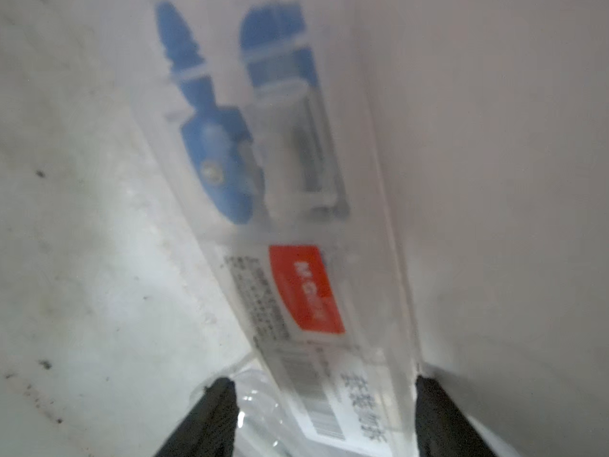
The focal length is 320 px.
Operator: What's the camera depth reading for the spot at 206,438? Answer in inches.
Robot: The depth is 3.0 in.
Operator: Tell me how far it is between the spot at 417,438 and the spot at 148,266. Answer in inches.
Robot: Roughly 3.7 in in a straight line.
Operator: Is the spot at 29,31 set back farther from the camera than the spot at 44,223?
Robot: nope
